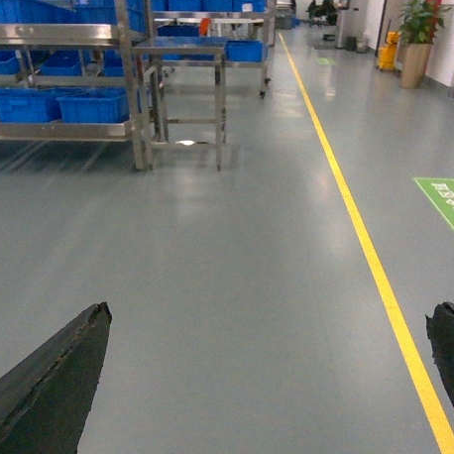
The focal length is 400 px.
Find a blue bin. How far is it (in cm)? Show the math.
Pixel: (99, 106)
Endpoints: (60, 109), (127, 104)
Size in pixels = sqrt((127 - 60)**2 + (109 - 104)**2) = 67 px
Real size ~ 40.6 cm
Depth = focal length * real size / size in pixels = 400 * 40.6 / 67 = 242.4 cm
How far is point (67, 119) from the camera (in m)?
2.465
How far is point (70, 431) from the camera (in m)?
0.082
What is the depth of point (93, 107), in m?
2.441
